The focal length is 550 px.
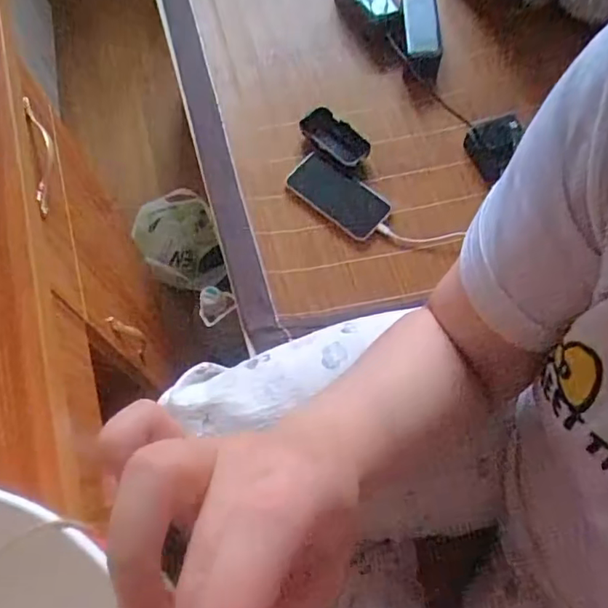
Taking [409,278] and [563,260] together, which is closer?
[563,260]

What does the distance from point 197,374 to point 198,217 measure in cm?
58.0

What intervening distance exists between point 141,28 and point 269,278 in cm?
42.7

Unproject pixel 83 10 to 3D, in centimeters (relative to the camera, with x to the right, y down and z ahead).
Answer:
(-31.2, -41.4, 78.8)

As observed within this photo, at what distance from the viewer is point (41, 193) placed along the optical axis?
19.90 inches

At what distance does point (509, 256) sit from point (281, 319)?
39.5 cm

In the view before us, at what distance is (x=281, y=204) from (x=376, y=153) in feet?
0.52

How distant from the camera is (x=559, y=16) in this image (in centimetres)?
85.2

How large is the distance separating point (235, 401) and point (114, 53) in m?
0.67

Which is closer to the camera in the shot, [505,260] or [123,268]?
[505,260]

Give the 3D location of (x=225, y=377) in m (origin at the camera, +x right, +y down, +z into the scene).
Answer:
(-0.071, 0.066, 0.495)

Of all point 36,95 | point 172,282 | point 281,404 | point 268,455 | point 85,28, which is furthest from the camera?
point 172,282

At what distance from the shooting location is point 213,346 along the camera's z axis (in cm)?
96.1

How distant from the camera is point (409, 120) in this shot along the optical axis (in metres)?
0.79

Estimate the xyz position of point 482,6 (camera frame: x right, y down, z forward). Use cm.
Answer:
(25.6, -42.7, 81.0)

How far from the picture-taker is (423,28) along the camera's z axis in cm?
82.2

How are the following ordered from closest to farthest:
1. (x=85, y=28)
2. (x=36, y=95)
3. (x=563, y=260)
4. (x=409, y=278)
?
(x=563, y=260) → (x=36, y=95) → (x=409, y=278) → (x=85, y=28)

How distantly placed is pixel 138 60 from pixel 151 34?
88mm

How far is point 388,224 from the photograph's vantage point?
74.4cm

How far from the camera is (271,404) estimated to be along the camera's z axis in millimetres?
465

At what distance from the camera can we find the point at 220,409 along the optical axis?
0.46m

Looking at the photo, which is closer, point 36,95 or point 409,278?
point 36,95

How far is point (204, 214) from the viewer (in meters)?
1.05
